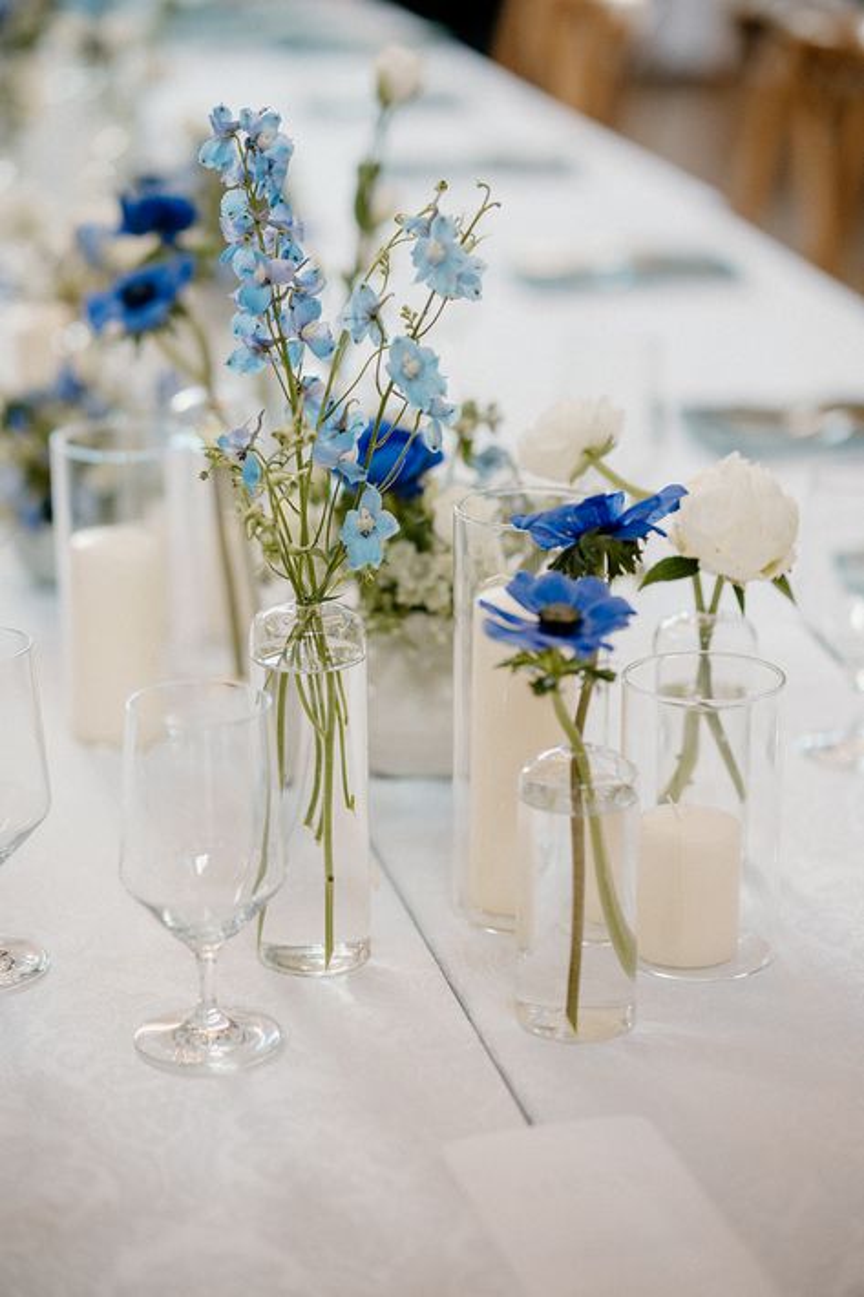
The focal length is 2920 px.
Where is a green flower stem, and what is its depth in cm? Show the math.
Position in the image: (600, 866)
Opposite edges: (574, 1031), (585, 687)
Size in the image = √((585 − 574)² + (1031 − 687)²) = 344 px
Real size ≈ 15.2 cm
Distance = focal length × real size / size in the image = 2920 × 15.2 / 344 = 129.0 cm
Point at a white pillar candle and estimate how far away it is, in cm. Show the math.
Position in the image: (497, 760)
Opposite edges: (494, 914), (501, 585)
Size in the image = √((501 − 494)² + (914 − 585)²) = 329 px
Real size ≈ 15.8 cm
Distance = focal length × real size / size in the image = 2920 × 15.8 / 329 = 140.2 cm
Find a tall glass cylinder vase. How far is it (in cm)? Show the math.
Position in the image: (490, 704)
Opposite edges: (486, 927), (497, 492)
Size in the image = √((497 − 486)² + (927 − 492)²) = 435 px
Real size ≈ 21.0 cm
Distance = focal length × real size / size in the image = 2920 × 21.0 / 435 = 141.0 cm
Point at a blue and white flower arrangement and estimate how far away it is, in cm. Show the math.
Position in the image: (324, 411)
Opposite edges: (273, 112), (324, 967)
Size in the image = √((324 − 273)² + (967 − 112)²) = 857 px
Real size ≈ 37.2 cm
Distance = focal length × real size / size in the image = 2920 × 37.2 / 857 = 126.7 cm
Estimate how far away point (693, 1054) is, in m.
1.31
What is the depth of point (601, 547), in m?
1.27
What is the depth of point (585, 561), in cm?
127.0
